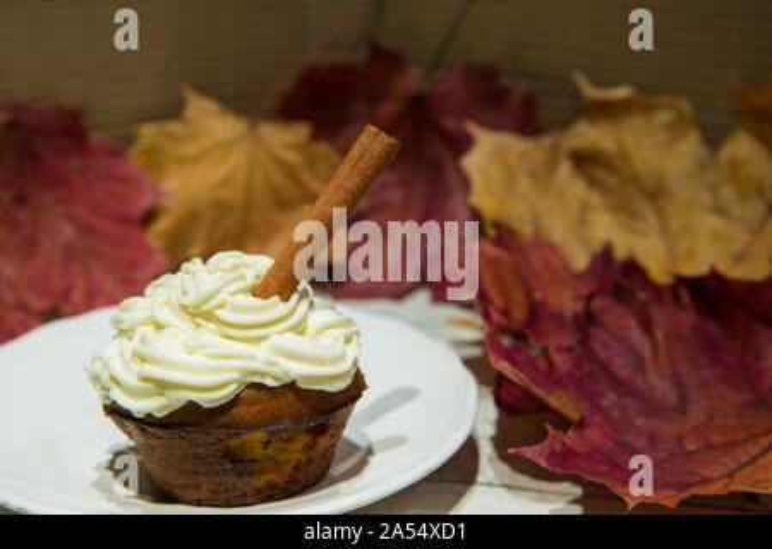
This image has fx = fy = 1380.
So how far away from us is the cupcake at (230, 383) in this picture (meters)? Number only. 0.362
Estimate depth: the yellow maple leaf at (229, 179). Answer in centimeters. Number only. 54.1
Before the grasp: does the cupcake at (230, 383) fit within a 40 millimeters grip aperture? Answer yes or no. no
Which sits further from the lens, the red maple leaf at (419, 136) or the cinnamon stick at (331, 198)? red maple leaf
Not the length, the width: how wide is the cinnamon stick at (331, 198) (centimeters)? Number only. 0.9
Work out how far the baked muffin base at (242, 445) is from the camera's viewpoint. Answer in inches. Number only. 14.5
